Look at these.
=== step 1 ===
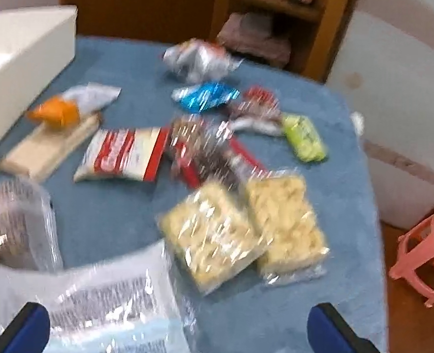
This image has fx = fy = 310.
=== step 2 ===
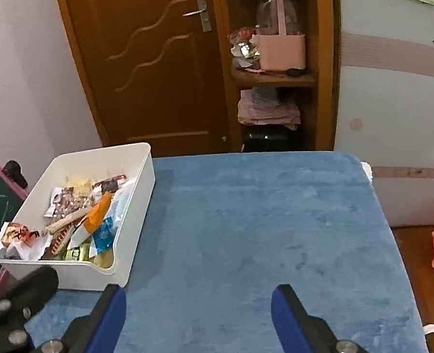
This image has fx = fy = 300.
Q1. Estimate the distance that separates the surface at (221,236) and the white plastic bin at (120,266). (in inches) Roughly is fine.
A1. 7 in.

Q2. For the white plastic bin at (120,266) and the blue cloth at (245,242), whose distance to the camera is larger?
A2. The blue cloth.

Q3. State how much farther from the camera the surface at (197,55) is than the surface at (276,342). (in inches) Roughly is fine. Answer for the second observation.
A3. 46 in.

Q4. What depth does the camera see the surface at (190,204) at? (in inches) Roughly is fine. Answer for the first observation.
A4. 9 in.

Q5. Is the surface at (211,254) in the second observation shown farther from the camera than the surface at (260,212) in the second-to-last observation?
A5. Yes.

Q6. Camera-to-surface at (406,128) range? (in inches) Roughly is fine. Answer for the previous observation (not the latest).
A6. 35 in.

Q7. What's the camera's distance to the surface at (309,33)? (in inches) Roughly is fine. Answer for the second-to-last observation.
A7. 33 in.

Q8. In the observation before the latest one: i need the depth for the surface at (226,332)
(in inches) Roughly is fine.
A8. 8 in.

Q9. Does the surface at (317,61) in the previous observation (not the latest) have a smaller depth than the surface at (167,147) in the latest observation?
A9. Yes.

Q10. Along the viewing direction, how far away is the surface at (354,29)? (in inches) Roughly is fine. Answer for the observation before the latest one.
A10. 28 in.

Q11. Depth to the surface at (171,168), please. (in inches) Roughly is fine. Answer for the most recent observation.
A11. 26 in.

